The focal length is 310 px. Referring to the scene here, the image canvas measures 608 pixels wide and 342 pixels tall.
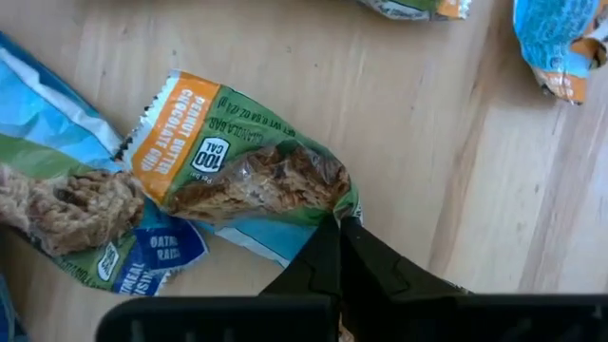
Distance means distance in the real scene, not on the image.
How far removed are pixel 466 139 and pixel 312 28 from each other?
0.07 meters

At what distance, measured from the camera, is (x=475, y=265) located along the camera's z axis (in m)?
0.13

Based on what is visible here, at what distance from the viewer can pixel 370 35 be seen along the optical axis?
0.362 ft

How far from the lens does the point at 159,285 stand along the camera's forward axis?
0.293ft

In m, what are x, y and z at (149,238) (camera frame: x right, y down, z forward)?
(-0.044, 0.018, 0.086)

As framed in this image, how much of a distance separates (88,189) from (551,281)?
0.608 feet

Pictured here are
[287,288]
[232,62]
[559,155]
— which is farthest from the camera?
[559,155]

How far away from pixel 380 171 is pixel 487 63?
0.06 m

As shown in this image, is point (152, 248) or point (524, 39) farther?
point (524, 39)

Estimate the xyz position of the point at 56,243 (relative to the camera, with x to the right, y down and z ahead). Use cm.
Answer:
(-7.0, 1.9, 8.5)

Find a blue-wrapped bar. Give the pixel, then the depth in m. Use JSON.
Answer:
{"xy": [57, 190], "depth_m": 0.084}

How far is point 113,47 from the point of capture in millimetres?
96

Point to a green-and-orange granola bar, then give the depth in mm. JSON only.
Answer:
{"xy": [249, 179], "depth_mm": 88}

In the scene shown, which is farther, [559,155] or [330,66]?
[559,155]

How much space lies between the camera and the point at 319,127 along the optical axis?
111 millimetres

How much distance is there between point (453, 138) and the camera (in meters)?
0.12

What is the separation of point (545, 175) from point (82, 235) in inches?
6.83

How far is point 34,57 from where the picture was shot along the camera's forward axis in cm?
9.3

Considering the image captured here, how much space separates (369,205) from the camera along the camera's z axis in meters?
0.12
